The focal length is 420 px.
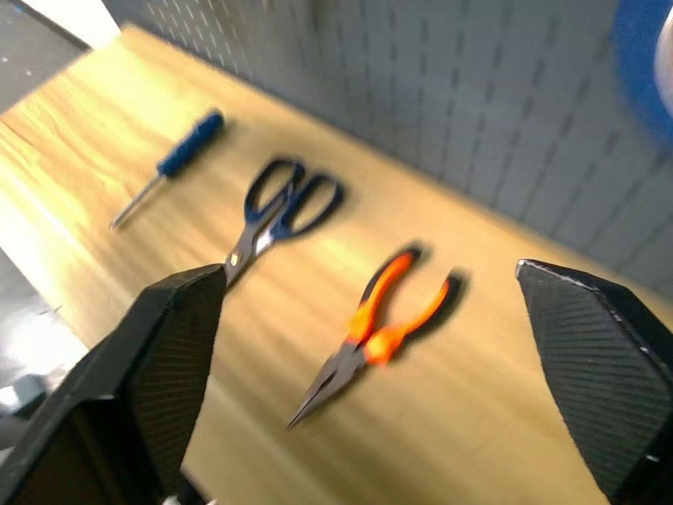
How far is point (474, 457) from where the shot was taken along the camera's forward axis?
26.0cm

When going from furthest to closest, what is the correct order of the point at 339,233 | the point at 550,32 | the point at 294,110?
the point at 294,110 → the point at 339,233 → the point at 550,32

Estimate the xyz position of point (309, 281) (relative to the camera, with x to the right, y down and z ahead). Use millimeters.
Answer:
(-16, 25, 336)

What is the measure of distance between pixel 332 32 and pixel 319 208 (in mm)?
141

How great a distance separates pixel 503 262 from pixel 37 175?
0.48 metres

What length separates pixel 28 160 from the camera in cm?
46.0

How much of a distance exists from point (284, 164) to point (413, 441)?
264 millimetres

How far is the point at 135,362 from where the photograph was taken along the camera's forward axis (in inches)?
2.45

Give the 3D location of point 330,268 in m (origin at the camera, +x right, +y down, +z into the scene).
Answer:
(0.001, 0.015, 0.339)

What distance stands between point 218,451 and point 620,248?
30.6 cm

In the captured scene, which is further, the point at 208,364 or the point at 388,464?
the point at 388,464

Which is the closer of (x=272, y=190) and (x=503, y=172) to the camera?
(x=503, y=172)

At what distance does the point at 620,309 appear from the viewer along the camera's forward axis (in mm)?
70

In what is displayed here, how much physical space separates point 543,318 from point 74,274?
0.40m

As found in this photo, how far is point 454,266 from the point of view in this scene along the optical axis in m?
0.32

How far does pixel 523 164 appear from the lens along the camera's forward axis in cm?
27.5

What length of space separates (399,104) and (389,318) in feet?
0.54

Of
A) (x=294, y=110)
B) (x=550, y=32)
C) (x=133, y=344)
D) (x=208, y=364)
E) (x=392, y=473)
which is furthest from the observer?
(x=294, y=110)

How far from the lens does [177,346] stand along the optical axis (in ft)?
0.24

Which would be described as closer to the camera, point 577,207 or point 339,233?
point 577,207

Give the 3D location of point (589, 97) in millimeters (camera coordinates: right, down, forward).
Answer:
(134, -79, 211)

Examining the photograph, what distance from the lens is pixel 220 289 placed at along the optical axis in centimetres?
9.9

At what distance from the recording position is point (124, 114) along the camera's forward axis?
0.47 m
